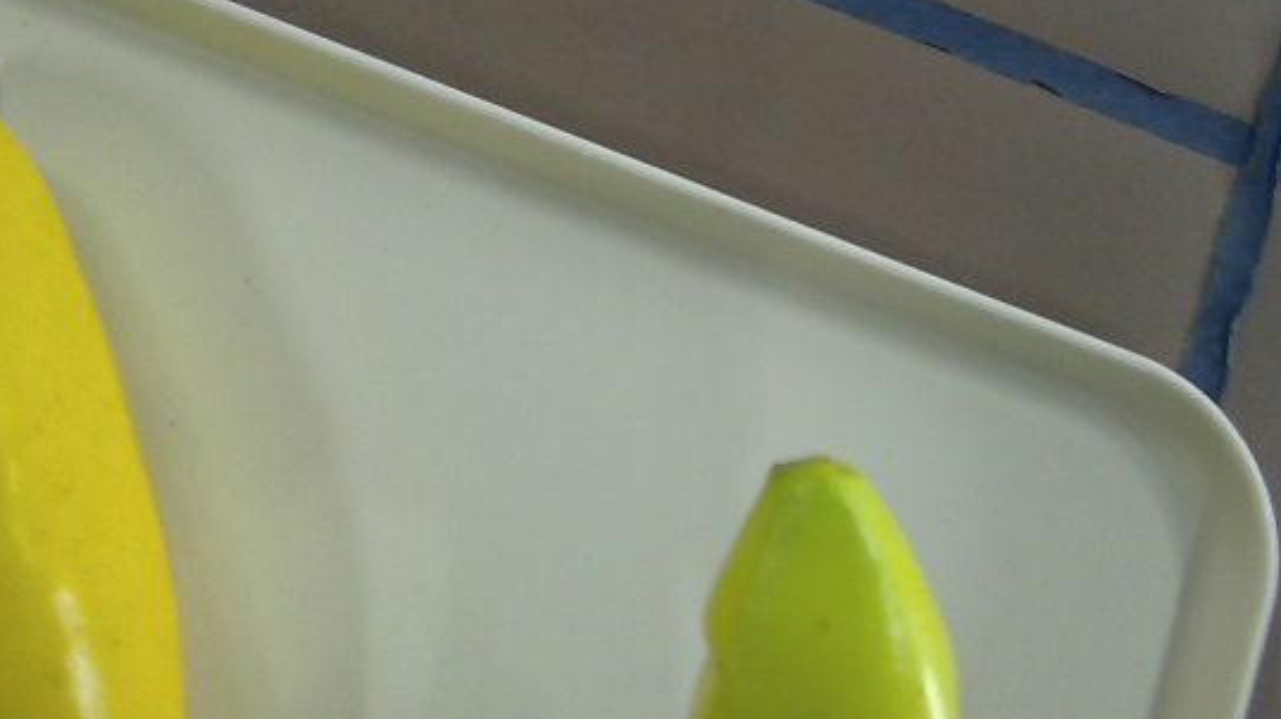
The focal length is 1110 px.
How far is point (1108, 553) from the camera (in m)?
0.208
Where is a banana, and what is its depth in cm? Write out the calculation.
Location: (825, 691)
Edge pixels: (705, 622), (941, 622)
Span in the image = 941 - 705 = 236 px
True span ~ 2.7 cm
Depth = focal length * true span / span in the image = 1110 * 2.7 / 236 = 12.7 cm
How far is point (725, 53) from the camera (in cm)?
22.4
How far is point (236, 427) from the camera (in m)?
0.204
